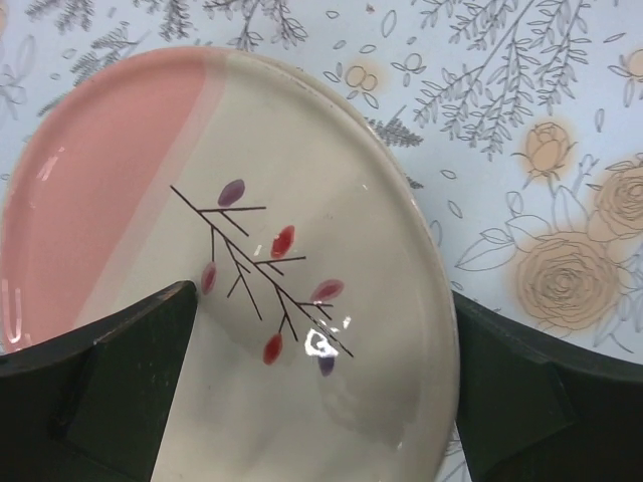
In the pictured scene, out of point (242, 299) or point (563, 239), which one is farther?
point (563, 239)

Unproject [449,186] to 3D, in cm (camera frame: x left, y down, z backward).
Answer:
(-5.8, -2.5, -16.7)

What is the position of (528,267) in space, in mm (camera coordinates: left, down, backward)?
(-92, 10, -166)

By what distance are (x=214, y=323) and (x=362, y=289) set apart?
0.059 m

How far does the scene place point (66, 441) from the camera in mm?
75

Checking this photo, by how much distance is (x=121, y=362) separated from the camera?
9.4cm

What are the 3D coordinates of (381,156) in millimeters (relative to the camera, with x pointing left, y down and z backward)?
(-20, -26, -117)

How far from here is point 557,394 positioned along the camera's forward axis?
7.0cm

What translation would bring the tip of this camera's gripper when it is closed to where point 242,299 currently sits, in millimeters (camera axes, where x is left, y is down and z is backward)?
(24, 2, 9)

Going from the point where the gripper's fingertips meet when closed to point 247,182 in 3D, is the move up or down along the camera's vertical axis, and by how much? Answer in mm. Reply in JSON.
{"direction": "up", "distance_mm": 39}

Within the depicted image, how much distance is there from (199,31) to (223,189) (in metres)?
0.086

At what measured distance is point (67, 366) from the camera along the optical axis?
2.95 inches

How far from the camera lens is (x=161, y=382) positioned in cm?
11.9

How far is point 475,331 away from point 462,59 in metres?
0.113

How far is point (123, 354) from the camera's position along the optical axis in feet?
0.313

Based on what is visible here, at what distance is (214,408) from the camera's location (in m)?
0.148

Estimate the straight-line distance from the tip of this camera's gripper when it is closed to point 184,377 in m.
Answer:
0.059

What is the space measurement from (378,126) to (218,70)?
0.069 m

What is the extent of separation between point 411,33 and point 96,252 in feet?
0.519

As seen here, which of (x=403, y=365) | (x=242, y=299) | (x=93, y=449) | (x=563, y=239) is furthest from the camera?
(x=563, y=239)

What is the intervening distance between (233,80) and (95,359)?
97mm

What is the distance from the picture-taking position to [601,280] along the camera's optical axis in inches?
6.40

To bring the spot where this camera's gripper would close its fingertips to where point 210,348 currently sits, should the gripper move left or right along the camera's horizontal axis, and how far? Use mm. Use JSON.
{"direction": "left", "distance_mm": 37}

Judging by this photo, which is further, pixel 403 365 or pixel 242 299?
pixel 242 299

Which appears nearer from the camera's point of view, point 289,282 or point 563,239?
point 289,282

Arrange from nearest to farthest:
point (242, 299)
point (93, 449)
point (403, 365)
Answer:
point (93, 449) < point (403, 365) < point (242, 299)

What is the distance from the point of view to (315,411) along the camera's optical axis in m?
0.133
